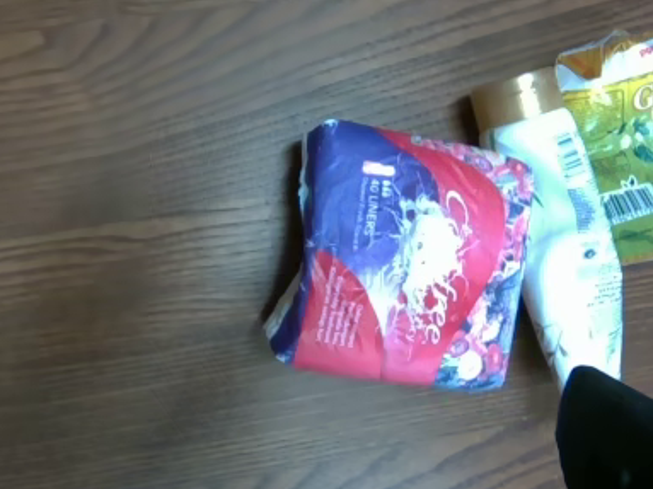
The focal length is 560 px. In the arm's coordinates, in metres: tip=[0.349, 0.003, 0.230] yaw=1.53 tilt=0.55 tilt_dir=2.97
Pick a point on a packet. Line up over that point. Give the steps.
Packet: pixel (626, 84)
Spot straight below the gripper: (224, 293)
Offset right in the image ≈ 0.226 m
Offset up in the image ≈ 0.123 m
Image right, in the arm's axes = (cos(yaw), sin(yaw)) = (cos(1.53), sin(1.53)) = (0.041, 0.999)
Image up, in the arm's axes = (-sin(yaw), cos(yaw)) = (-0.999, 0.041)
Move = offset right * image right + offset up * image up = 0.226 * (0.041, 0.999) + 0.123 * (-0.999, 0.041) = (-0.114, 0.231) m
New position = tip + move = (0.349, 0.003) + (-0.114, 0.231) = (0.235, 0.234) m
Length of the move = sqrt((-0.114)^2 + 0.231^2) = 0.258 m
Lined up to begin with (within 0.02 m)? 0.258 >= 0.02, so no
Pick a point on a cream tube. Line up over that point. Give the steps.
Cream tube: pixel (524, 116)
Spot straight below the gripper: (224, 293)
Offset right in the image ≈ 0.169 m
Offset up in the image ≈ 0.104 m
Image right, in the arm's axes = (cos(yaw), sin(yaw)) = (cos(1.53), sin(1.53)) = (0.041, 0.999)
Image up, in the arm's axes = (-sin(yaw), cos(yaw)) = (-0.999, 0.041)
Move = offset right * image right + offset up * image up = 0.169 * (0.041, 0.999) + 0.104 * (-0.999, 0.041) = (-0.097, 0.173) m
New position = tip + move = (0.349, 0.003) + (-0.097, 0.173) = (0.252, 0.176) m
Length of the move = sqrt((-0.097)^2 + 0.173^2) = 0.198 m
Lined up to begin with (within 0.02 m)? 0.198 >= 0.02, so no
